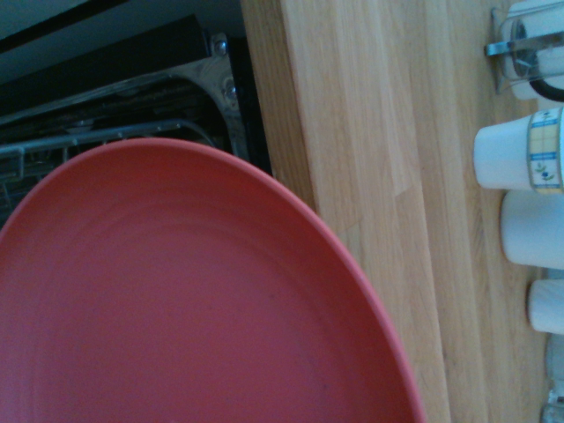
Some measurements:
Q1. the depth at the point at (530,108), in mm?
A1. The camera is 702 mm from the point at (530,108).

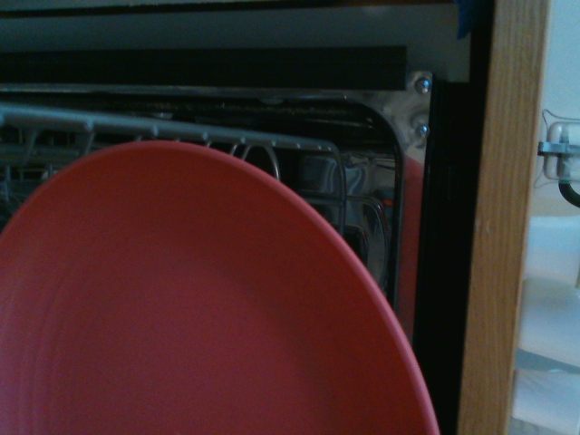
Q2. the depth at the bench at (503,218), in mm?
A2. The camera is 293 mm from the bench at (503,218).

